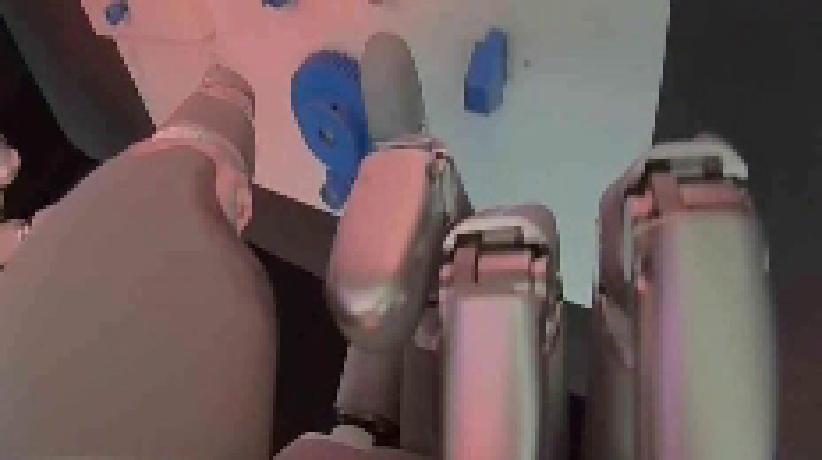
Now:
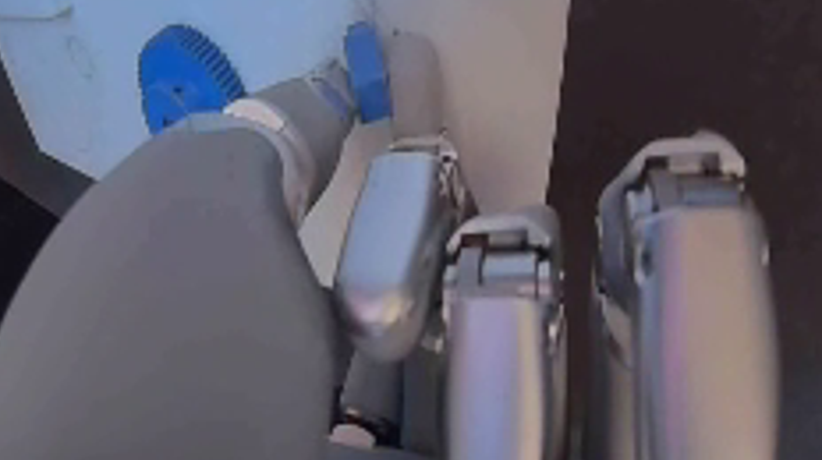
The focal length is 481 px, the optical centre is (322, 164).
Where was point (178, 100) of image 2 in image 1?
[334, 114]
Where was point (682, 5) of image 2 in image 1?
[749, 49]
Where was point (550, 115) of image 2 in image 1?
[649, 129]
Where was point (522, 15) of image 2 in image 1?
[629, 57]
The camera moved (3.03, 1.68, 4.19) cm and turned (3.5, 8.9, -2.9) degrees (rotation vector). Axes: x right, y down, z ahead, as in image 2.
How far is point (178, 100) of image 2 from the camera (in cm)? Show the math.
In image 1: (334, 114)
Lens distortion: too large to triangulate
Estimated depth ≈ 18.9 cm
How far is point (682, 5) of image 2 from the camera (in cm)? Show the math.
In image 1: (749, 49)
Lens distortion: too large to triangulate
Estimated depth ≈ 10.0 cm
